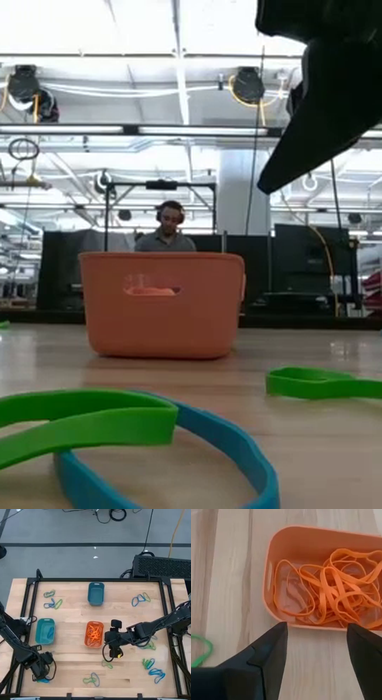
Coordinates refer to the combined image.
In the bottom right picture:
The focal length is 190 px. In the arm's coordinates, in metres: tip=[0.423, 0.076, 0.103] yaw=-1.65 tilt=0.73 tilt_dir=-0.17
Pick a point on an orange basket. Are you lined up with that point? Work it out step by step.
Orange basket: pixel (288, 537)
Going straight down, the gripper lands at: (302, 649)
Gap right in the picture ≈ -0.020 m
Gap up in the picture ≈ 0.111 m
Picture right, in the arm's axes = (cos(yaw), sin(yaw)) = (cos(-1.65), sin(-1.65)) = (-0.079, -0.997)
Picture up, in the arm's axes = (-sin(yaw), cos(yaw)) = (0.997, -0.079)
Move = gap right × picture right + gap up × picture up = -0.020 × (-0.079, -0.997) + 0.111 × (0.997, -0.079) = (0.112, 0.011) m
New position = tip + move = (0.423, 0.076) + (0.112, 0.011) = (0.535, 0.087) m
Length of the move = √(0.112² + 0.011²) = 0.113 m
Lined up (within 0.02 m)? 0.113 ≥ 0.02, so no
